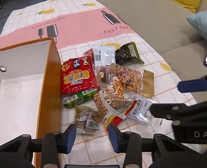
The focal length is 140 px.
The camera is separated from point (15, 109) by 11.7 inches.
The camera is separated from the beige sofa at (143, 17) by 24.0 inches.
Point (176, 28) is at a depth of 22.0 inches.
